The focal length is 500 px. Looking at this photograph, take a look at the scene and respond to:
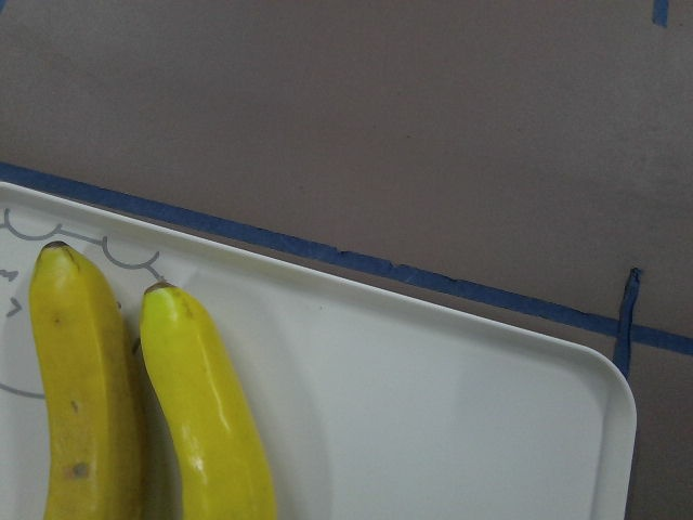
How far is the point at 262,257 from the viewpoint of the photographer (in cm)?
26.5

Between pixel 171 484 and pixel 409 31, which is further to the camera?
pixel 409 31

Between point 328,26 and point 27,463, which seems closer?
point 27,463

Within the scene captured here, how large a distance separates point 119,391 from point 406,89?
0.227m

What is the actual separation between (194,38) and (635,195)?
0.914ft

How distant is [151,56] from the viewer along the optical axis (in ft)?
0.975

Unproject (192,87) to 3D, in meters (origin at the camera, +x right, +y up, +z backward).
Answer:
(-0.091, 0.103, -0.295)

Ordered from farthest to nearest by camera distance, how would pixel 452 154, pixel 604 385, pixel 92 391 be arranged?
pixel 452 154 > pixel 604 385 > pixel 92 391

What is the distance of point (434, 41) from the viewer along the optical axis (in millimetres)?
312

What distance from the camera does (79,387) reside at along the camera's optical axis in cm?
21.8

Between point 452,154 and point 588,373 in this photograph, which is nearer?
point 588,373

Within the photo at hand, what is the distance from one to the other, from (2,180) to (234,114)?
0.431 ft

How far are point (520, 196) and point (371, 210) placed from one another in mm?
87

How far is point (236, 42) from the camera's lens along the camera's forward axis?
30.3 centimetres

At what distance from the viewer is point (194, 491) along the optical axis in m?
0.213

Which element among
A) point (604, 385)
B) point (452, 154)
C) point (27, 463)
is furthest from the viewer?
point (452, 154)

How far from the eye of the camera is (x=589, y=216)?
293 millimetres

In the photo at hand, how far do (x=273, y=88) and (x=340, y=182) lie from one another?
0.231 feet

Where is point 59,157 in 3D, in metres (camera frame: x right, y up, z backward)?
(-0.161, 0.059, -0.280)

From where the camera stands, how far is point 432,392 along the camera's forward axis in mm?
264

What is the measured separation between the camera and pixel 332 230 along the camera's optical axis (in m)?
0.281

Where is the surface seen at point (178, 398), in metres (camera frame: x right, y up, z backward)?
(-0.074, -0.059, -0.221)

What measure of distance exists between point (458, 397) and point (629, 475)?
93 millimetres
